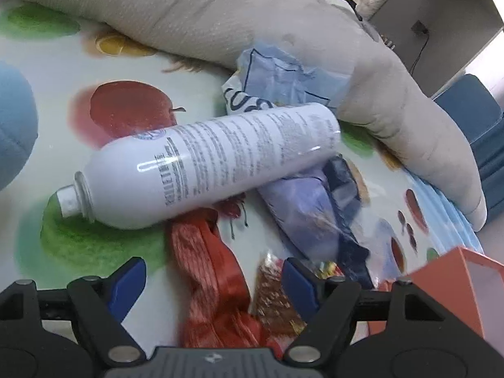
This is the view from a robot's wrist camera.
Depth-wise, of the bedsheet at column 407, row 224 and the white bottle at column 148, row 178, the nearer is the white bottle.
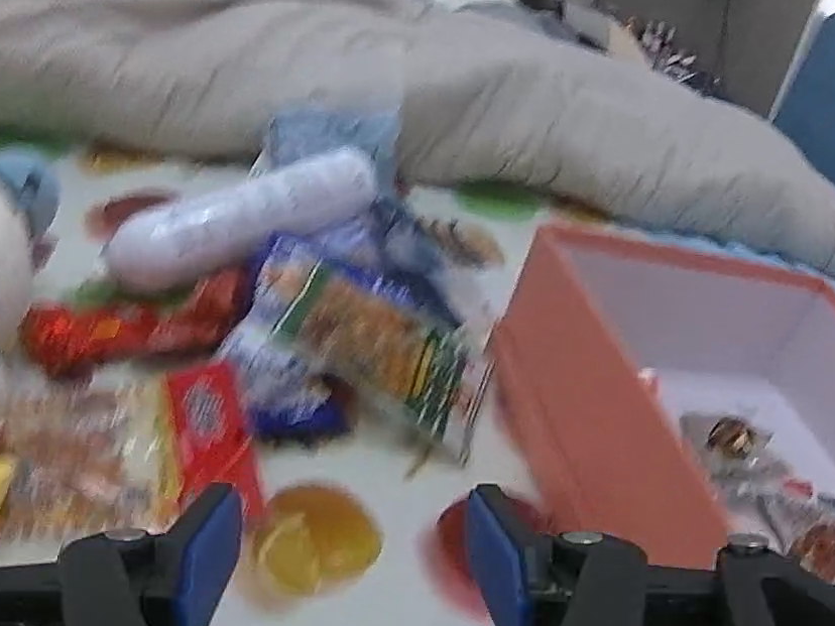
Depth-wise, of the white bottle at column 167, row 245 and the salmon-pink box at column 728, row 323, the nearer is the white bottle.
